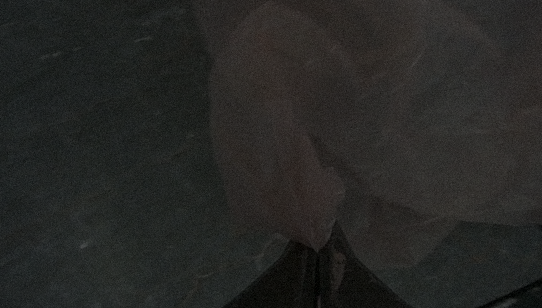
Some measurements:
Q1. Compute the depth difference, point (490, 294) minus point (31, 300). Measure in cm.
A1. ~5.3 cm.

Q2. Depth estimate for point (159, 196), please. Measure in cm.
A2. ~34.7 cm.

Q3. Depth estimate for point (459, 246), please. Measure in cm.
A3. ~38.2 cm.

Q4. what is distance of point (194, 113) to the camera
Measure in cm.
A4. ~35.2 cm.

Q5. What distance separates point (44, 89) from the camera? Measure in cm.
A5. ~33.8 cm.

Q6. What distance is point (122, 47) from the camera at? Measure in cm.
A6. ~34.6 cm.

